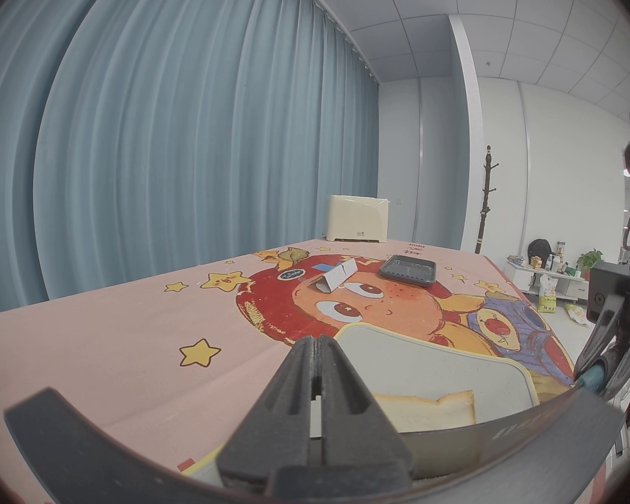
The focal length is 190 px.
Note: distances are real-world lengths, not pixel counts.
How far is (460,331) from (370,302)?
0.124 meters

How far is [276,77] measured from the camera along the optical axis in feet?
3.038

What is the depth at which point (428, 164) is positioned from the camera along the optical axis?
223.9 cm

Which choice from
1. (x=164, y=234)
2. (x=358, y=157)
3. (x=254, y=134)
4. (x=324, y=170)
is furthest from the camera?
(x=358, y=157)

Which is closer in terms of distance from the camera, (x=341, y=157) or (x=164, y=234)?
(x=164, y=234)

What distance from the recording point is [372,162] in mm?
2429

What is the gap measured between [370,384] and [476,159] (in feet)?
5.930

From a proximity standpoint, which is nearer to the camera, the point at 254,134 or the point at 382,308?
the point at 382,308

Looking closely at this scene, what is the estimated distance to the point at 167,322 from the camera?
0.578 ft

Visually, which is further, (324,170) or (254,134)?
(324,170)

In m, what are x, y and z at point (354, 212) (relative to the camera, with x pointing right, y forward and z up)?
(0.138, 0.656, 0.136)

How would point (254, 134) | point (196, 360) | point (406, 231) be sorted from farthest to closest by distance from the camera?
point (406, 231)
point (254, 134)
point (196, 360)

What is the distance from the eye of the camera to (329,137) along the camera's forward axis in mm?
1519

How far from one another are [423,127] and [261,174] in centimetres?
249.1

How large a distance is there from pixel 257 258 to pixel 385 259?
316mm

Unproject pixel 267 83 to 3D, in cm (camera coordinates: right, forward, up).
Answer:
(-27.1, 87.5, 97.7)

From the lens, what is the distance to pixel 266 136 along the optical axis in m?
0.974

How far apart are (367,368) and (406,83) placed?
11.552 feet

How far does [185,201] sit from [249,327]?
0.786 metres

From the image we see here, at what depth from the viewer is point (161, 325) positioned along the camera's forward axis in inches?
6.64

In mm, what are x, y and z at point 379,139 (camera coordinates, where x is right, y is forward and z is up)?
(965, 2541, 1661)

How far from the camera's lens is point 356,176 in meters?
2.085

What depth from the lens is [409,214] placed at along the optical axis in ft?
8.250
